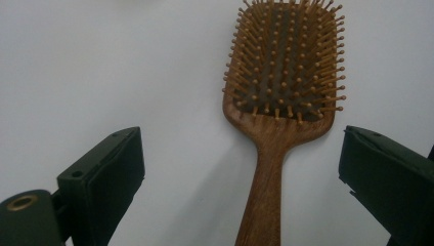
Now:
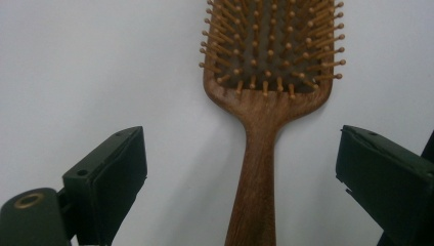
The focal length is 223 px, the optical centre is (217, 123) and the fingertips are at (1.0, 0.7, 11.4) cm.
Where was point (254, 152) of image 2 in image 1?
[264, 169]
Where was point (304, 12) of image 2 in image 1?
[312, 55]
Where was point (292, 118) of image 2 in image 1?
[299, 142]
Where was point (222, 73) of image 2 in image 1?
[240, 98]
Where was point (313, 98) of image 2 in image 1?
[318, 127]
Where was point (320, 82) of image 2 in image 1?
[324, 113]
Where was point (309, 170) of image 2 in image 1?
[313, 191]
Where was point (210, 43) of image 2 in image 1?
[231, 73]
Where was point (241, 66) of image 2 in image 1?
[257, 93]
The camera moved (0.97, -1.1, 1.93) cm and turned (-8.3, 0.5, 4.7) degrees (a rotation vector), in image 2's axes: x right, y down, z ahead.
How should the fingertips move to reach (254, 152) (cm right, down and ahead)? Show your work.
In image 1: (264, 169)
Lens distortion: small
Corrected for the turn = (264, 169) rotated by (8.3, -0.5, -4.7) degrees = (263, 132)
Disparity in y = 132 − 152 = -20 px
Pixels from centre = 132 − 123 = 9 px
Depth = (focal length × move down − pixels from centre × move ahead) ÷ disparity = (223 × (-1.1) − 9 × 1.93) ÷ (-20) = (-245.3 − 17.37) ÷ (-20) = -262.67 ÷ (-20) = 13.1 cm
Right of the camera = (x − centre x) × depth ÷ focal length = (254 − 217) × 13.1 ÷ 223 = 2.2 cm
Down from the camera = (y − centre y) × depth ÷ focal length = (152 − 123) × 13.1 ÷ 223 = 1.7 cm
Offset = (right, down, depth) − fingertips = (2.2, 1.7, 13.1) − (1.0, 0.7, 11.4) = (1.2, 1.0, 1.7) cm
Between the fingers? maybe
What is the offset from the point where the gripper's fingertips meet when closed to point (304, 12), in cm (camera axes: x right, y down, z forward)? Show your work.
In image 1: (312, 55)
Lens distortion: small
Corrected for the turn = (312, 55) rotated by (8.3, -0.5, -4.7) degrees = (308, 10)
Disparity in x = 308 − 304 = 4 px, too small to triangulate
Depth by eye ≈ 13.5 cm
Right of the camera = (x − centre x) × depth ÷ focal length = (304 − 217) × 13.5 ÷ 223 = 5.3 cm
Down from the camera = (y − centre y) × depth ÷ focal length = (12 − 123) × 13.5 ÷ 223 = -6.7 cm
Offset = (right, down, depth) − fingertips = (5.3, -6.7, 13.5) − (1.0, 0.7, 11.4) = (4.3, -7.4, 2.1) cm
Between the fingers? no
